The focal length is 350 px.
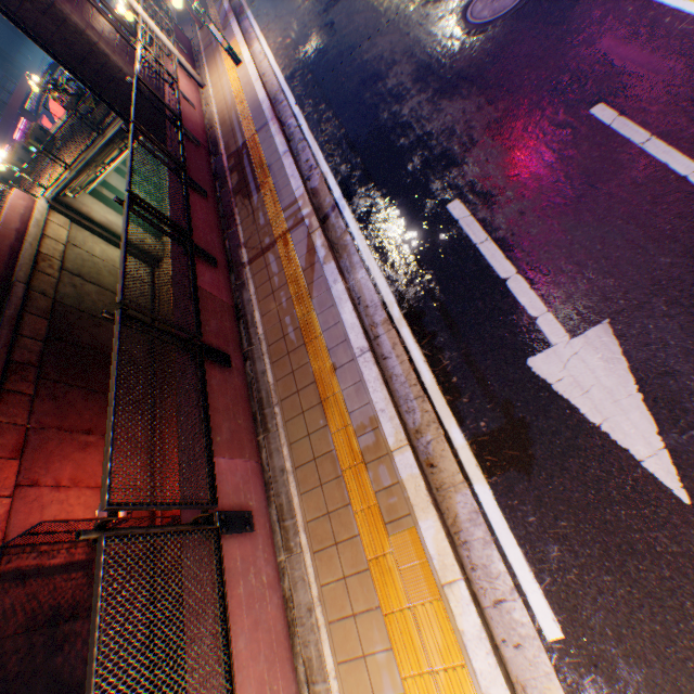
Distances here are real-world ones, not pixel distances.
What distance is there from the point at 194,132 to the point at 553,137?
8.84 meters

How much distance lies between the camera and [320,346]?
5262 mm

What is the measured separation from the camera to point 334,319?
5.32 meters

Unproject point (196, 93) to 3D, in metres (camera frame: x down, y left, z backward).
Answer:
(-8.31, 4.93, -11.39)

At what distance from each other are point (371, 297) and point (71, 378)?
47.8 feet

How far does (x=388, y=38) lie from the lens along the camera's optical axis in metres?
7.75

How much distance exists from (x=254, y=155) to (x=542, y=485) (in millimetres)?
8863

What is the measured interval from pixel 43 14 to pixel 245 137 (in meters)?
7.61

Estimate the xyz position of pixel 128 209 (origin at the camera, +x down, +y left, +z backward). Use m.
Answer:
(-1.96, 3.12, -4.95)

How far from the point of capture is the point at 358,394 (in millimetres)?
4645

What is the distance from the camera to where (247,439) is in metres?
4.97

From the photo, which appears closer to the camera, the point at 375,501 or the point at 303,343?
the point at 375,501

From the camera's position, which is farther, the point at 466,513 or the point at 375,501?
the point at 375,501

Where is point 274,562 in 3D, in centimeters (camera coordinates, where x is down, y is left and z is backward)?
(264, 89, -426)

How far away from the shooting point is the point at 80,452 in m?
13.0

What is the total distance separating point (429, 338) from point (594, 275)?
1968 mm

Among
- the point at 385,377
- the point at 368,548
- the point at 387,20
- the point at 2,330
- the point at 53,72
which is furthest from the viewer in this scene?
the point at 53,72

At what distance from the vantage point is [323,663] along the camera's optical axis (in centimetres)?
368

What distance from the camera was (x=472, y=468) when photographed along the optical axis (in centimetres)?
384

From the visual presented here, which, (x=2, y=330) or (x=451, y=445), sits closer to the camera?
(x=451, y=445)

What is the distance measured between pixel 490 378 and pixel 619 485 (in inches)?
59.3

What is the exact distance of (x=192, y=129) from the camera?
370 inches

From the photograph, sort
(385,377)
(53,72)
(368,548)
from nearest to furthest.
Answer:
(368,548), (385,377), (53,72)
